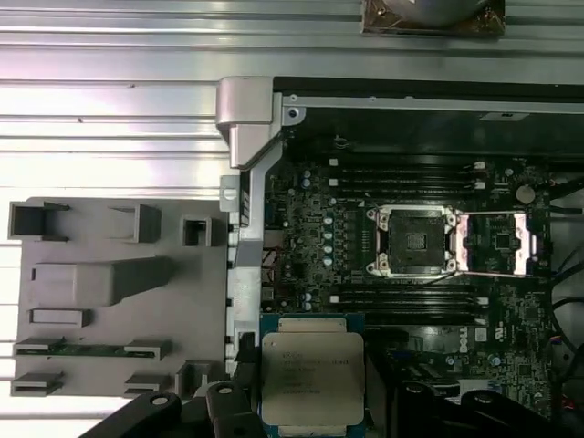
**Question:** Need the closer of the point at [568, 115] and the point at [453, 204] to the camera.
[A] the point at [568, 115] [B] the point at [453, 204]
**Answer:** [A] the point at [568, 115]

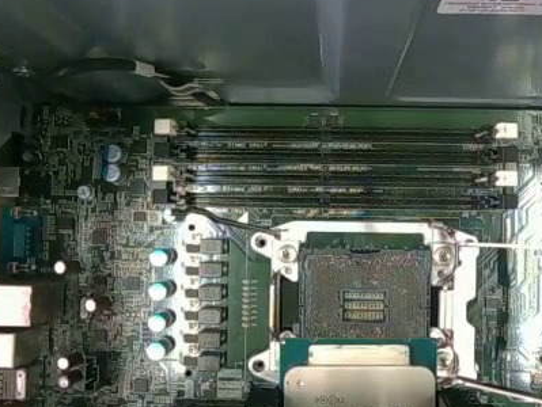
**Question:** Need the closer of the point at [300, 50] and the point at [82, 121] to the camera.
[A] the point at [300, 50] [B] the point at [82, 121]
**Answer:** [A] the point at [300, 50]

